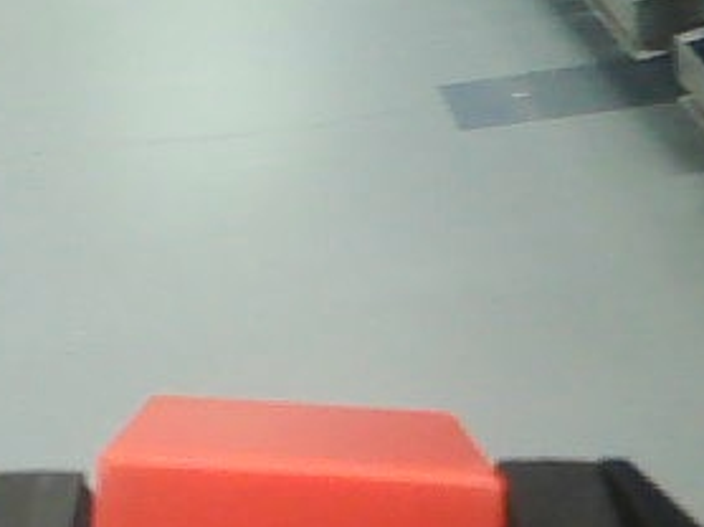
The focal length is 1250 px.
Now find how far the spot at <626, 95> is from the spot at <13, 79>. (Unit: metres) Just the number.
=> 0.96
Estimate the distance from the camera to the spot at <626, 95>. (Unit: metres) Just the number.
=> 1.84
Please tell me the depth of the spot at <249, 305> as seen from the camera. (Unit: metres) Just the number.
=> 1.58
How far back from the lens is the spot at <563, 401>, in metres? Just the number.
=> 1.41
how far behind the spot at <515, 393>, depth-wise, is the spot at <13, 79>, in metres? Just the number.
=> 0.59
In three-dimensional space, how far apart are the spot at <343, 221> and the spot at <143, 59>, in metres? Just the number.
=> 0.55
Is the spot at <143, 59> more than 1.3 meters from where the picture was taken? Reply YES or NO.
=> YES
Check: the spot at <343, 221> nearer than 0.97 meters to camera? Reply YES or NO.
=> NO
